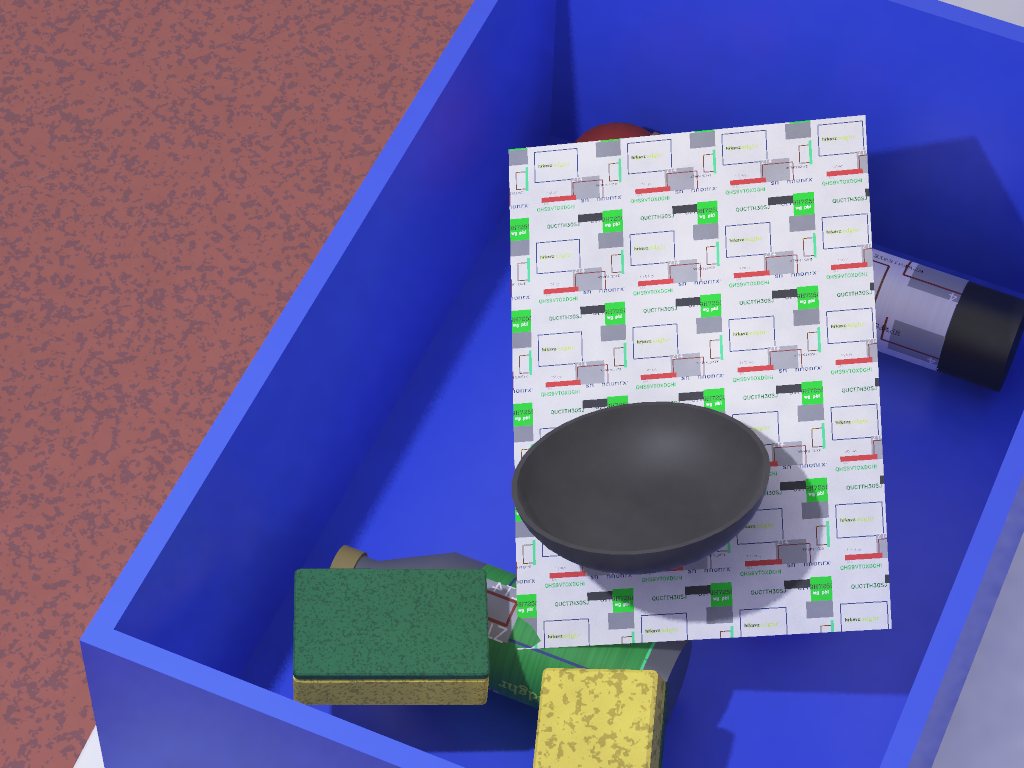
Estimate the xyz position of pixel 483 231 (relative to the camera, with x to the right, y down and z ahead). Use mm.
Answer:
(-18, -98, 1819)

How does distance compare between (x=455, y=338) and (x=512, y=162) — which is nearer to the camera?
(x=512, y=162)

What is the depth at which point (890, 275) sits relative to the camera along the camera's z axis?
175.3 centimetres

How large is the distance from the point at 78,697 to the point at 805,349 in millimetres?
1030

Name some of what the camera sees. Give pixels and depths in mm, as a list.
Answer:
- sponge (390,637): 1539 mm
- bowl (641,486): 1585 mm

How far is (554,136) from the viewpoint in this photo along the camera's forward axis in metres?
1.90

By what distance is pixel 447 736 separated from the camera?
63.78 inches

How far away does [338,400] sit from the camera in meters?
1.64

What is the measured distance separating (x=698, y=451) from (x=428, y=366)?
0.839 feet

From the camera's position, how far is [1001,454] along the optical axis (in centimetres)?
174.7

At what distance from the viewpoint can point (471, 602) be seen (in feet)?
5.10

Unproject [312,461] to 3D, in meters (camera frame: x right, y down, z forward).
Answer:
(-0.115, 0.045, 1.632)

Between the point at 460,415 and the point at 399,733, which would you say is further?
the point at 460,415

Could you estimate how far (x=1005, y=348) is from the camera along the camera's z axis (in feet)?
5.68

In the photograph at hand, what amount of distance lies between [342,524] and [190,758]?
284 millimetres

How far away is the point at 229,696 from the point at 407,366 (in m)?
0.41

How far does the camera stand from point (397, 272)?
1665 mm

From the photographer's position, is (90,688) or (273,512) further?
(273,512)
